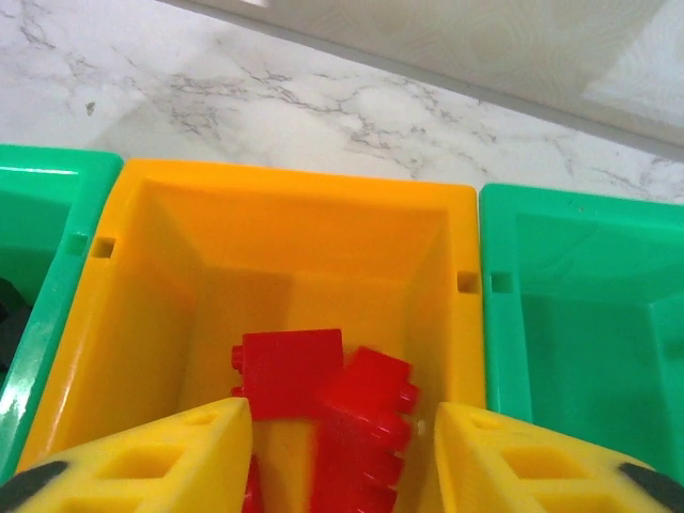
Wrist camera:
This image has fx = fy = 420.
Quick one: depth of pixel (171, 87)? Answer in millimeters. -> 251 millimeters
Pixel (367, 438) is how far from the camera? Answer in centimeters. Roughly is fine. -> 15 centimeters
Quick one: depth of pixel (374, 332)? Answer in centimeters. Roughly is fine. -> 20 centimeters
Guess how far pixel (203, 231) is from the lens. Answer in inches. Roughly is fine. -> 7 inches
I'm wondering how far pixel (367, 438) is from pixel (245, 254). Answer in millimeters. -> 92 millimeters
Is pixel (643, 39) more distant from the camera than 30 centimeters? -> no
